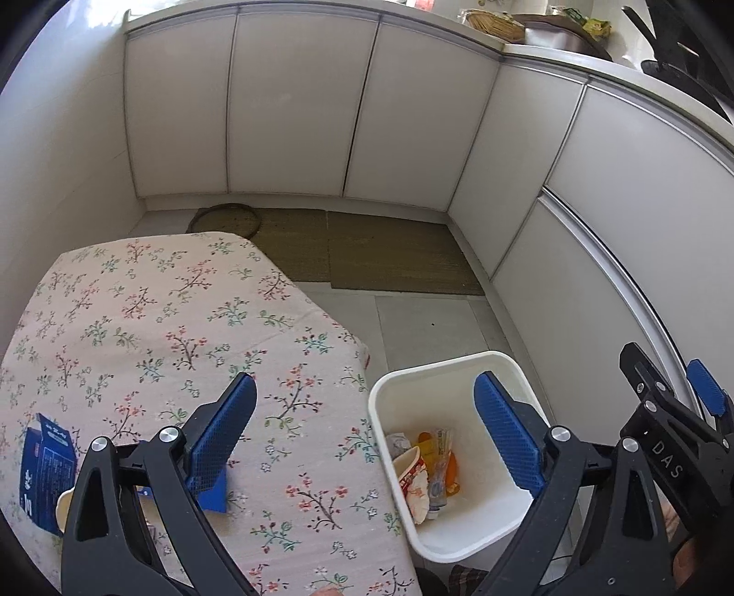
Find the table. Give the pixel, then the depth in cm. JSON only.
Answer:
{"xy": [152, 321], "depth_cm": 27.9}

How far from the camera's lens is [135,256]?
0.332 meters

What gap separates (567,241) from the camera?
0.485 metres

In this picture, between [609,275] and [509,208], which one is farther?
[509,208]

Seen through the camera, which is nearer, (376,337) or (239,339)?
(239,339)

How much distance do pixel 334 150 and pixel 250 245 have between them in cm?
55.7

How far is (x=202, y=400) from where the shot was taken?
0.796 feet

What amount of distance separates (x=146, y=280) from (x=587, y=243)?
2.525 feet

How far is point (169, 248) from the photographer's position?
36.2cm

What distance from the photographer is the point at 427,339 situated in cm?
70.0

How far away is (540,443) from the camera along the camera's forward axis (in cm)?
6.4

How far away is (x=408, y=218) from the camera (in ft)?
3.502

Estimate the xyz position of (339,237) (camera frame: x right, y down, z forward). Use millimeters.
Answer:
(-87, -205, 913)

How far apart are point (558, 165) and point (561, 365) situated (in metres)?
0.449

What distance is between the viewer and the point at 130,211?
2.401 ft

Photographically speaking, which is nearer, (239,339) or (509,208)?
(239,339)

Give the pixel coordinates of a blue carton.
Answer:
(46,477)

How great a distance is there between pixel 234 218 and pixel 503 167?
882 millimetres

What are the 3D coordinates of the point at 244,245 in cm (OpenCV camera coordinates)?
(-19.1, -8.6, 41.1)
